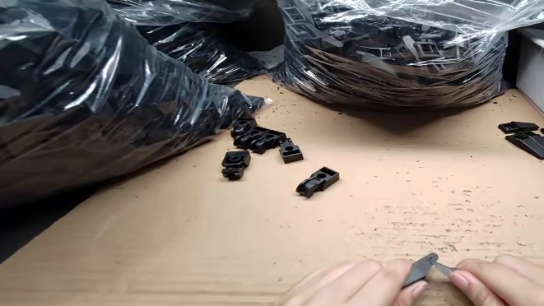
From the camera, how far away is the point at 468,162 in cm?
23.0

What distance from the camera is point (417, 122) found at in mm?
308

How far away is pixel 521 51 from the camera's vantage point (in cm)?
31.2

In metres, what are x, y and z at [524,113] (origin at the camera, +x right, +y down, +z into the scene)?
(0.349, -0.076, 0.274)

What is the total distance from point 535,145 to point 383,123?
0.194 m

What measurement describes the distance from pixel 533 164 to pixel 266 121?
0.329 meters

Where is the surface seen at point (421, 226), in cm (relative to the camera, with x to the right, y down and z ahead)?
(11.3, 8.3, 19.3)

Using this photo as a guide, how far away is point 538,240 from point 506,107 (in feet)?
0.910

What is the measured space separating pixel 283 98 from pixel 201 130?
0.459ft

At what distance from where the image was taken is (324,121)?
0.346 meters

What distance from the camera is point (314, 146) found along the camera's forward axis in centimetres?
30.5

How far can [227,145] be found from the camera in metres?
0.336

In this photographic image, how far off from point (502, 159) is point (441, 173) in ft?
0.263

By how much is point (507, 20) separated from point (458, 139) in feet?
0.567

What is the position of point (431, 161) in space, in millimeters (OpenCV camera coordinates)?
(156, 15, 244)

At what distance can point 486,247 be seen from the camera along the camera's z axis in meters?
0.160

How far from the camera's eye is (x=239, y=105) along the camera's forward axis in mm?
361

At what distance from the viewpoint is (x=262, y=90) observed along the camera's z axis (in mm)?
449
